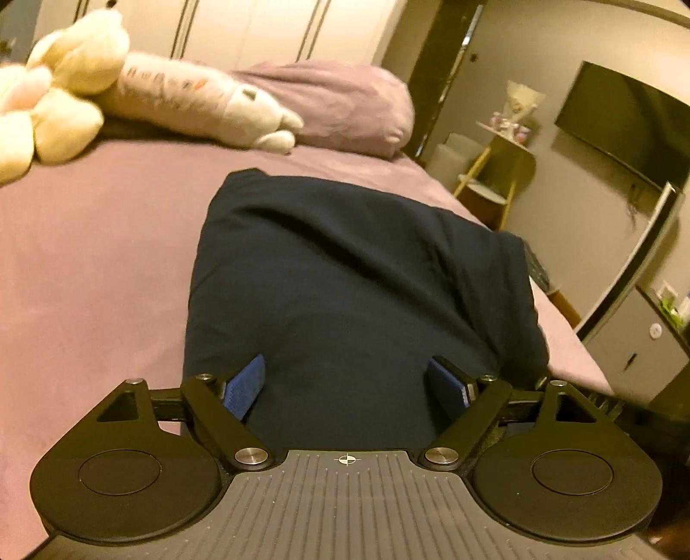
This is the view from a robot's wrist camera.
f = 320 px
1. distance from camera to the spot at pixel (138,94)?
46 centimetres
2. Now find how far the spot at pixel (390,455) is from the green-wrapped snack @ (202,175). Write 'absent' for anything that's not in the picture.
absent
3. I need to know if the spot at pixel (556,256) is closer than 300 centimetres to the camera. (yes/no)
Yes
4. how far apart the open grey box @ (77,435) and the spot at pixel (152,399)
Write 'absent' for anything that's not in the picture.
absent
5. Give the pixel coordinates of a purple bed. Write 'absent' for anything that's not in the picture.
(86,259)
